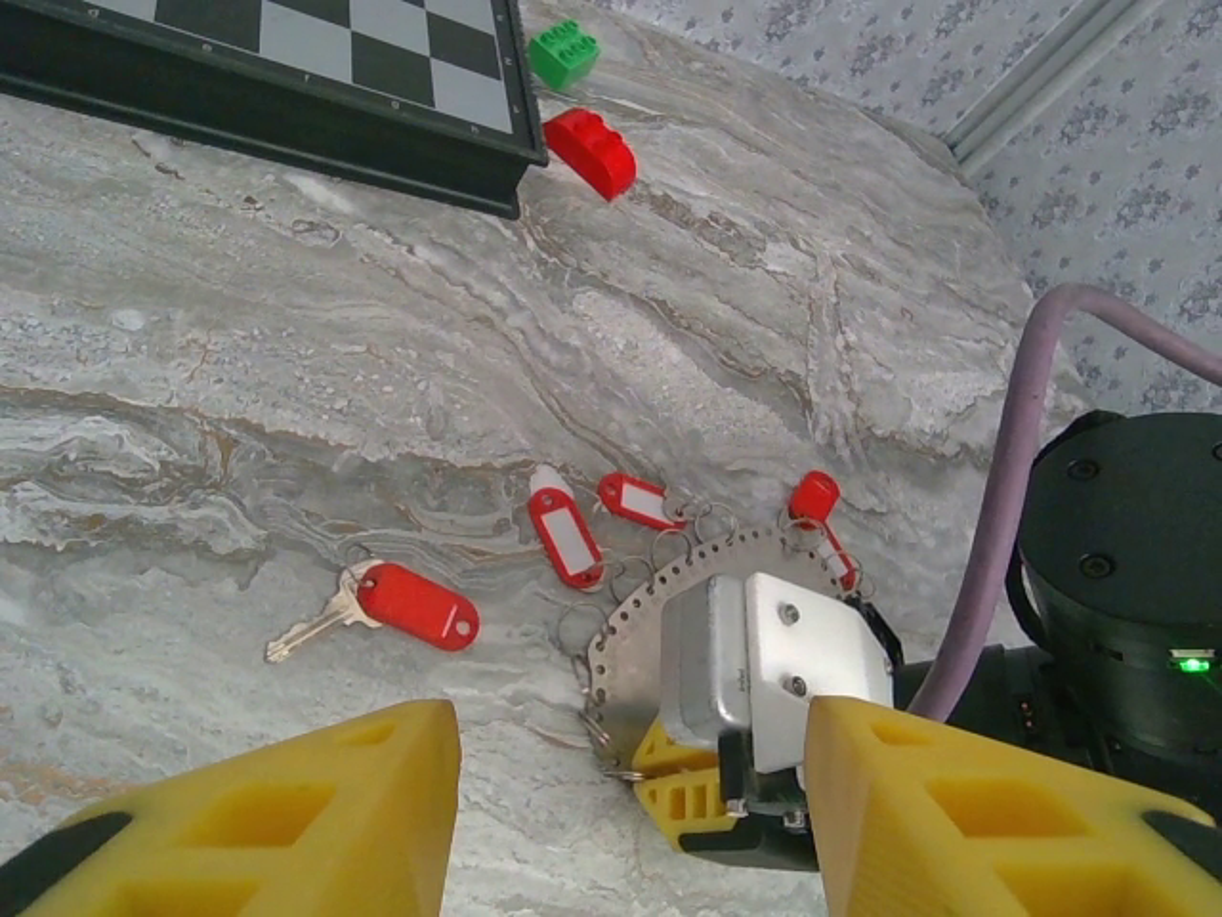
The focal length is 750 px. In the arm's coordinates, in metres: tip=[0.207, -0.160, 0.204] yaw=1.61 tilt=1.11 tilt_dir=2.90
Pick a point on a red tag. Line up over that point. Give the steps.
Red tag: pixel (411, 604)
Spot straight below the gripper: (330, 867)
Offset right in the picture ≈ 0.009 m
Offset up in the picture ≈ 0.088 m
Picture right, in the arm's axes = (cos(yaw), sin(yaw)) = (cos(1.61), sin(1.61)) = (-0.039, 0.999)
Picture up, in the arm's axes = (-sin(yaw), cos(yaw)) = (-0.999, -0.039)
Move = offset right × picture right + offset up × picture up = 0.009 × (-0.039, 0.999) + 0.088 × (-0.999, -0.039) = (-0.088, 0.006) m
New position = tip + move = (0.207, -0.160) + (-0.088, 0.006) = (0.119, -0.154) m
Distance to move = √((-0.088)² + 0.006²) = 0.088 m
Already lined up (within 0.02 m)? 0.088 ≥ 0.02, so no
